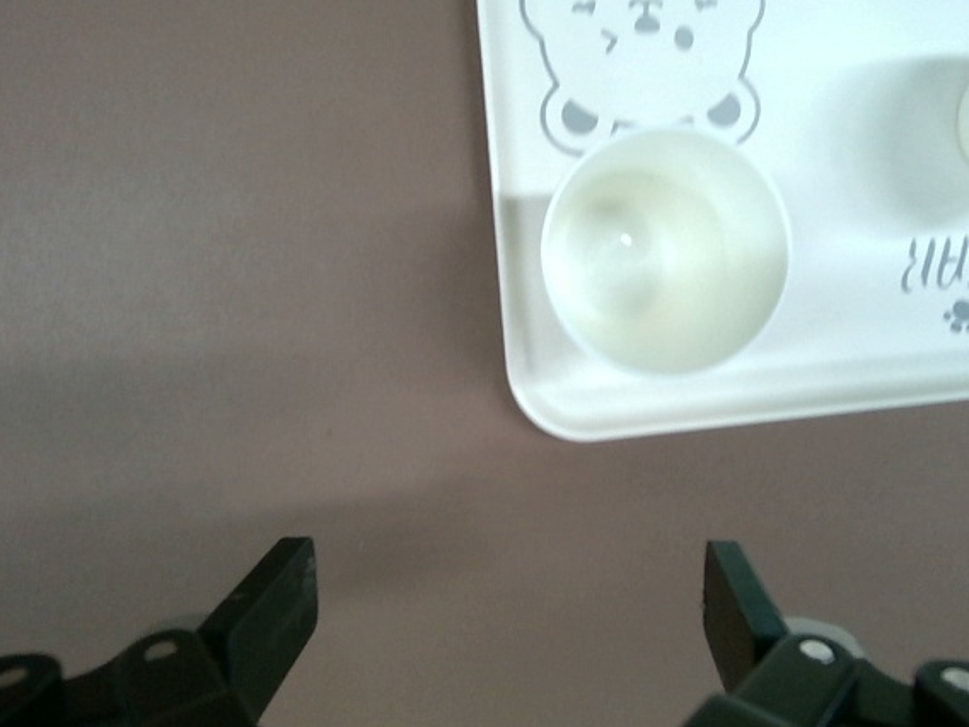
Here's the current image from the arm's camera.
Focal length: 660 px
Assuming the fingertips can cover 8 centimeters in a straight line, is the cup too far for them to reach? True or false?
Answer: true
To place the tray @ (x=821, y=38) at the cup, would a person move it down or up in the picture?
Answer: down
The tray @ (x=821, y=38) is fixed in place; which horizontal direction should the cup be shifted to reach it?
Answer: right
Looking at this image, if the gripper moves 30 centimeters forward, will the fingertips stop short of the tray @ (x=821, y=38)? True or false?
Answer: false
